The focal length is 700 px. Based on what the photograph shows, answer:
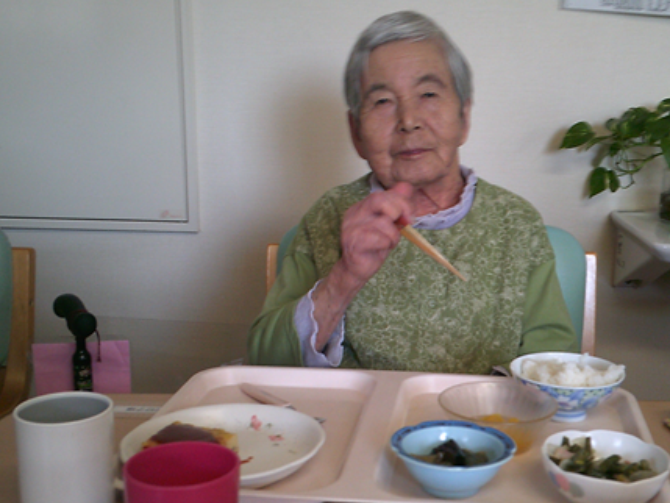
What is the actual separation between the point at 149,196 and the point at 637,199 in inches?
60.5

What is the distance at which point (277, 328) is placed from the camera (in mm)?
1245

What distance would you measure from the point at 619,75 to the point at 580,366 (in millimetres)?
1368

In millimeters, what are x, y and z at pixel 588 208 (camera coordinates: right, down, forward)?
(792, -135, 2132)

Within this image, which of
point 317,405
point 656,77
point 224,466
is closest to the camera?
point 224,466

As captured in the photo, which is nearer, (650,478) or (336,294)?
(650,478)

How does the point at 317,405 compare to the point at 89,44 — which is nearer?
the point at 317,405

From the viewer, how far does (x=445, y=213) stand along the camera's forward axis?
4.66 feet

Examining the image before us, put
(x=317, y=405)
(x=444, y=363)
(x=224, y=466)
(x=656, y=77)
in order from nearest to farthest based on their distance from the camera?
(x=224, y=466) < (x=317, y=405) < (x=444, y=363) < (x=656, y=77)

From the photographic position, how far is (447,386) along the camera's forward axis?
107cm

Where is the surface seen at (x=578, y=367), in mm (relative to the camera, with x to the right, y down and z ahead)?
(357, 170, 988)

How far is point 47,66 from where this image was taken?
224 centimetres

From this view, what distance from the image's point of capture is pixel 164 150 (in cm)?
223

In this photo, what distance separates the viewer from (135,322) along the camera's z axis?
2.38m

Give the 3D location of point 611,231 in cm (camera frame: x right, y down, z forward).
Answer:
(87, -6, 213)

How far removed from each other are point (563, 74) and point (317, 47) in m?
0.75

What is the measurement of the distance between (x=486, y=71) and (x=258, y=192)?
800 mm

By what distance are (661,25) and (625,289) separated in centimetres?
81

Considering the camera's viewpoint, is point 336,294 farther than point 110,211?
No

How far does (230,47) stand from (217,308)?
82 centimetres

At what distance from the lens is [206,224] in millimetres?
2281

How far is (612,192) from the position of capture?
6.92 feet

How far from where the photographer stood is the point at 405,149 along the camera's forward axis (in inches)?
54.0
